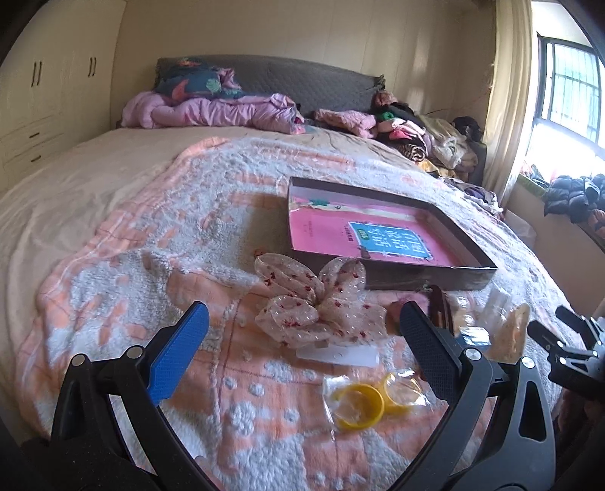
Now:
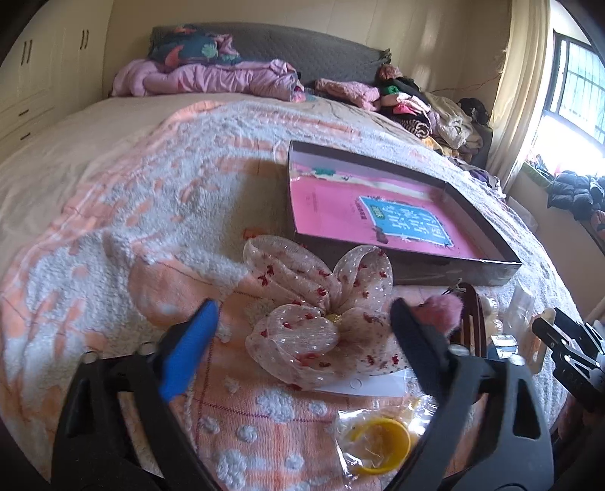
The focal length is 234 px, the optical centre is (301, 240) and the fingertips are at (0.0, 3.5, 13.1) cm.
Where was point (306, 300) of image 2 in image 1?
[298, 295]
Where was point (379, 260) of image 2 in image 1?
[356, 267]
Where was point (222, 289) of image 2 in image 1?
[240, 291]
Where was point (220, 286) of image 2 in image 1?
[239, 288]
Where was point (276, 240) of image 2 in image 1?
[276, 256]
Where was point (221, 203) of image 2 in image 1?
[235, 231]
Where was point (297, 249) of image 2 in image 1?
[291, 261]
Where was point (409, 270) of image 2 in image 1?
[386, 278]
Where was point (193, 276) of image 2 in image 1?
[218, 282]
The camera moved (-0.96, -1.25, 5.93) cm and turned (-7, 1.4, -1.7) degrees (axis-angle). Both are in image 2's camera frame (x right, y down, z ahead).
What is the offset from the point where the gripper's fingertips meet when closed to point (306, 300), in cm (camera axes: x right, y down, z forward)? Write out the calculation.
In image 1: (298, 295)
Lens distortion: small
Without the rotation = (298, 295) rotated by (7, -1.4, 1.7) degrees = (291, 265)
Disparity in y = 265 - 300 = -35 px
Pixels from centre = 265 - 240 = 25 px
Depth = (focal length * move down - pixels from centre * move ahead) / disparity = (234 * (-1.25) - 25 * 5.93) / (-35) = (-292.5 - 148.25) / (-35) = -440.75 / (-35) = 12.6 cm
Right of the camera = (x - centre x) * depth / focal length = (306 - 301) * 12.6 / 234 = 0.3 cm
Down from the camera = (y - centre y) * depth / focal length = (300 - 240) * 12.6 / 234 = 3.2 cm
Offset = (right, down, depth) - fingertips = (0.3, 3.2, 12.6) - (0.0, 3.5, 13.1) = (0.3, -0.3, -0.5) cm
Between the fingers? yes
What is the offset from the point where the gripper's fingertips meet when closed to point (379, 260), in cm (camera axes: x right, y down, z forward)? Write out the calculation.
In image 1: (356, 267)
Lens distortion: too large to triangulate
Depth by eye: about 14.3 cm
Right of the camera: about 5.0 cm
Down from the camera: about 1.3 cm
Offset = (right, down, depth) - fingertips = (5.0, 1.3, 14.3) - (0.0, 3.5, 13.1) = (5.0, -2.2, 1.2) cm
Between the fingers? no
